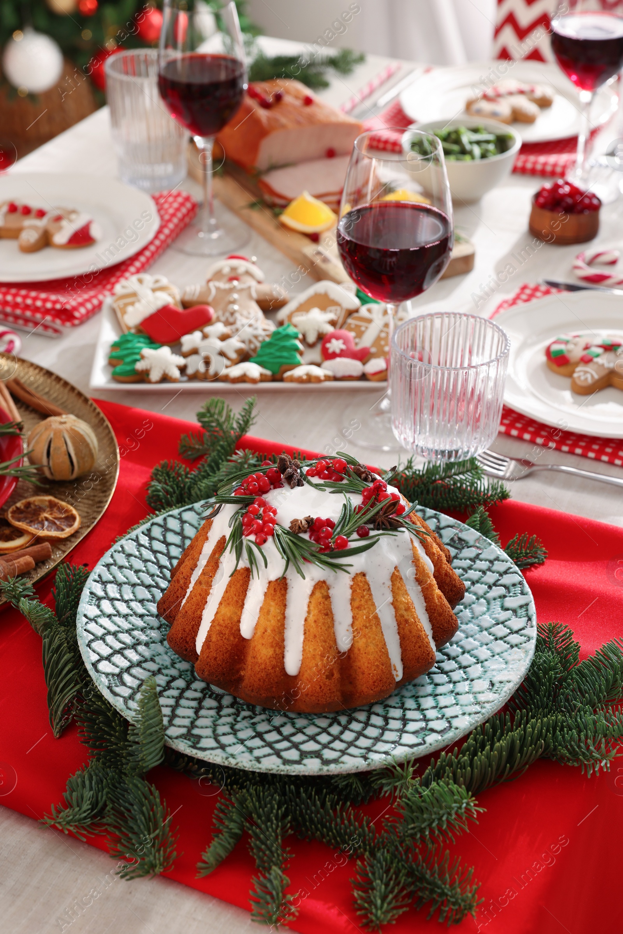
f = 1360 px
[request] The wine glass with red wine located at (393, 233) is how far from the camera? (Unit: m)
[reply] 1.045 metres
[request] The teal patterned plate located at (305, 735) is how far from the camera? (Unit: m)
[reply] 0.784 metres
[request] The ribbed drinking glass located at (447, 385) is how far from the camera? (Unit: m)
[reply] 0.970 metres
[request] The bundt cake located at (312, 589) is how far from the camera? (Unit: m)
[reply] 0.797 metres
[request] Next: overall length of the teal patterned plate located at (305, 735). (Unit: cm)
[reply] 26.4 centimetres
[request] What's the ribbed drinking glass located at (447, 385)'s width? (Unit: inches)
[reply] 3.3 inches
